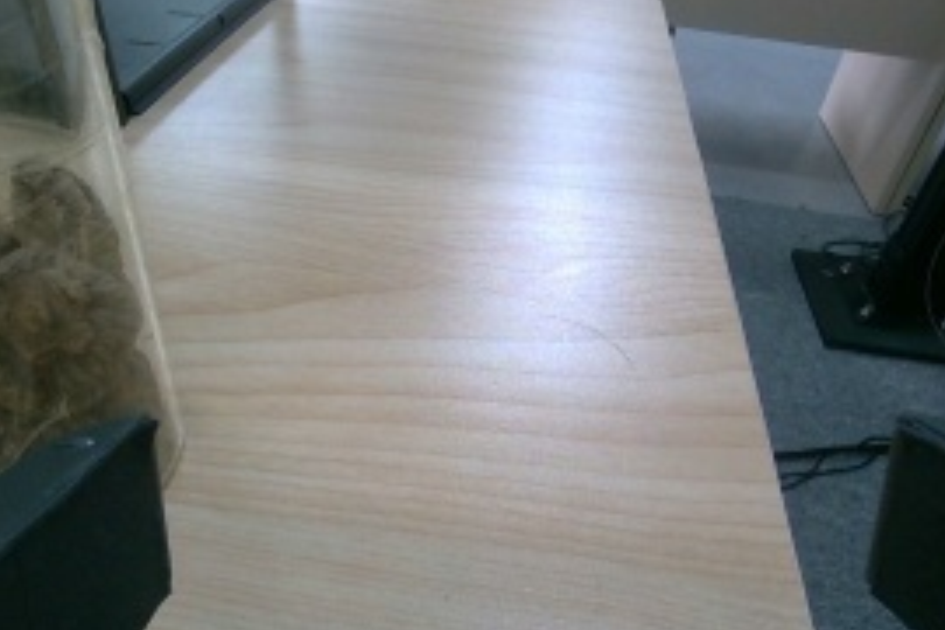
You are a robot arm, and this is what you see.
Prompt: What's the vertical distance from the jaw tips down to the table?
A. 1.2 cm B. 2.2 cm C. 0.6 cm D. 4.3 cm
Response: D

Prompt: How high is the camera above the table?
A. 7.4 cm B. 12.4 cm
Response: B

